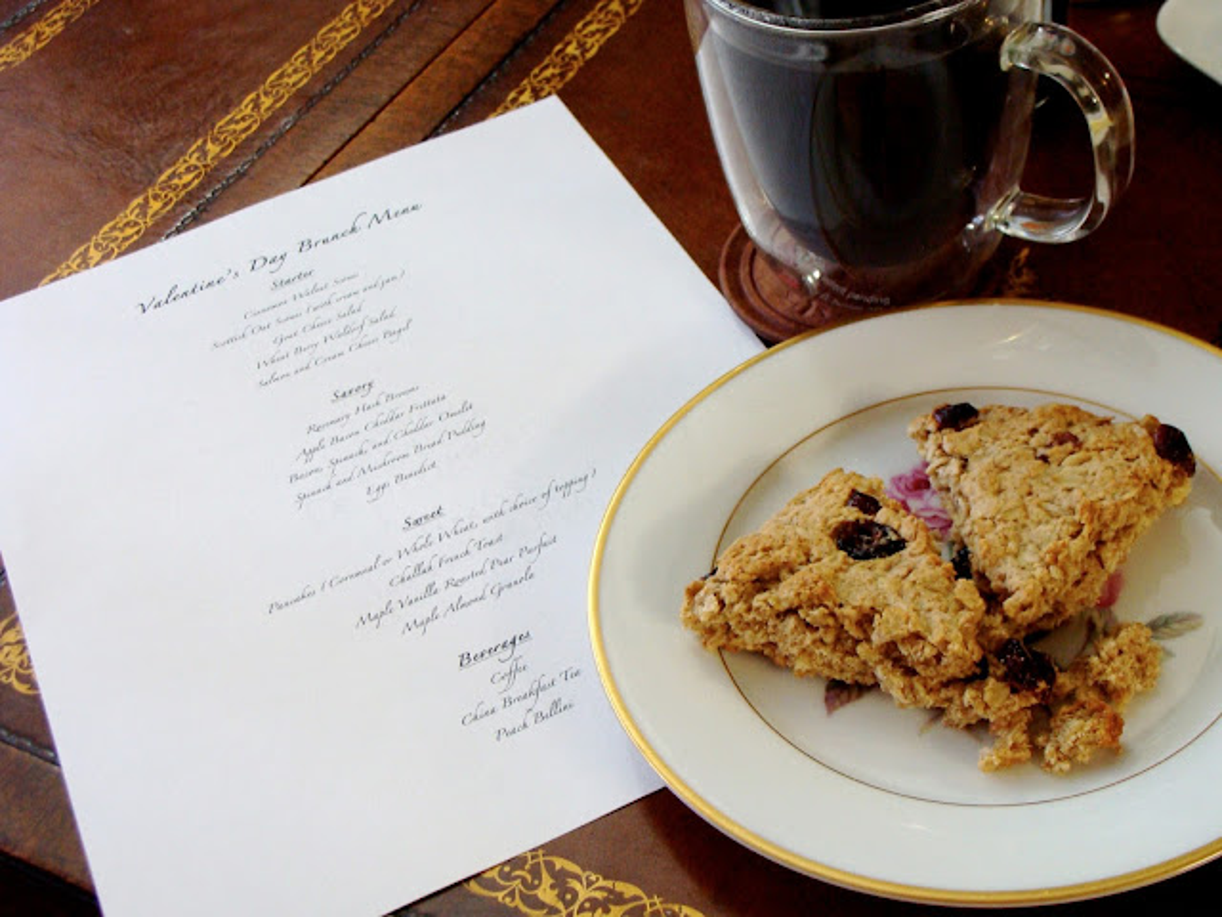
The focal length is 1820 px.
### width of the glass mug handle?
4.0 cm

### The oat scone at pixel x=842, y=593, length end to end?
7.8 cm

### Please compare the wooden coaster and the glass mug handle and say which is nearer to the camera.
the glass mug handle

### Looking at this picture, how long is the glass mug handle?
5.9 cm

